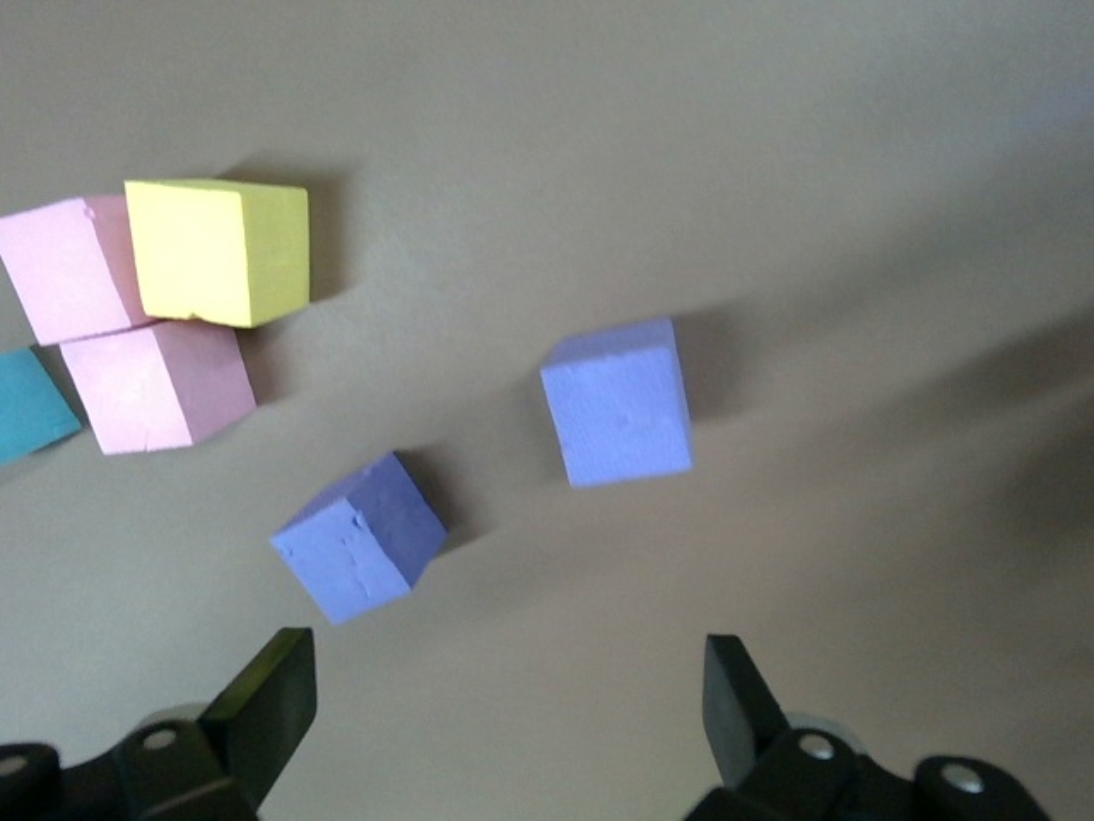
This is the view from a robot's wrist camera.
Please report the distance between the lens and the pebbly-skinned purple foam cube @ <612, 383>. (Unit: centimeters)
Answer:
29.5 cm
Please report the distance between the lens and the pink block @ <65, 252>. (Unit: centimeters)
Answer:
32.2 cm
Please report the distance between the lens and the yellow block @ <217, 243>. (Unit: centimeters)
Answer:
30.7 cm
